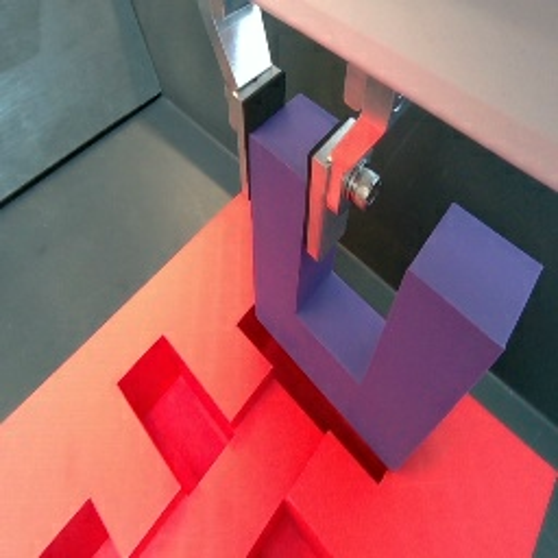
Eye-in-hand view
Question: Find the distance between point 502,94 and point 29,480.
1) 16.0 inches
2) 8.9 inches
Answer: 2

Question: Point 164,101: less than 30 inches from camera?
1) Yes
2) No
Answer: 1

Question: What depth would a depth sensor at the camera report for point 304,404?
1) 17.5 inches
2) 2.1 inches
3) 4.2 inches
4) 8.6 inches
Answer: 4

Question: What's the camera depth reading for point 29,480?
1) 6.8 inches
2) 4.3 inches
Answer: 1

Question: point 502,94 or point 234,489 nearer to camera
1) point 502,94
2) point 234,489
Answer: 1

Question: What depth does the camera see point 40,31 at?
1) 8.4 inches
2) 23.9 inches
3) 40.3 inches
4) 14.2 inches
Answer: 4

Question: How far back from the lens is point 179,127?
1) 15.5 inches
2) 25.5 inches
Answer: 1

